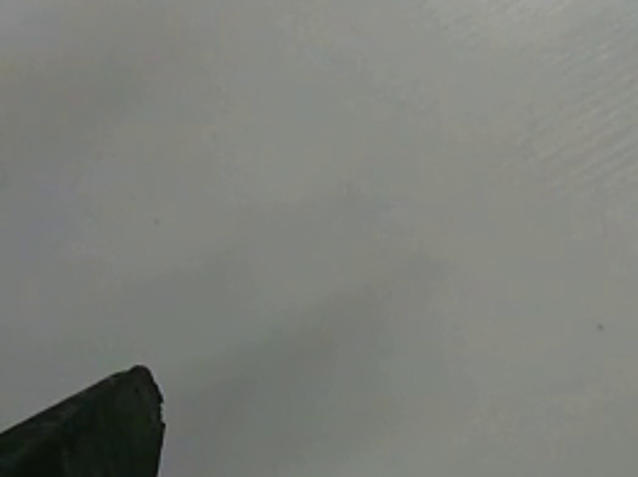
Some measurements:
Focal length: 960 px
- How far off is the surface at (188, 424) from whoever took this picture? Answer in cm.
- 32.5 centimetres
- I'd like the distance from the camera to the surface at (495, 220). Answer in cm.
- 31.0 centimetres
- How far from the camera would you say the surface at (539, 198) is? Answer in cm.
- 30.9 centimetres
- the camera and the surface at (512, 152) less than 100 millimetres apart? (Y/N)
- N
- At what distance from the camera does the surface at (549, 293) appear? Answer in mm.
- 315 millimetres
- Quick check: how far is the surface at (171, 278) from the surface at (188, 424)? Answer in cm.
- 4.9 centimetres
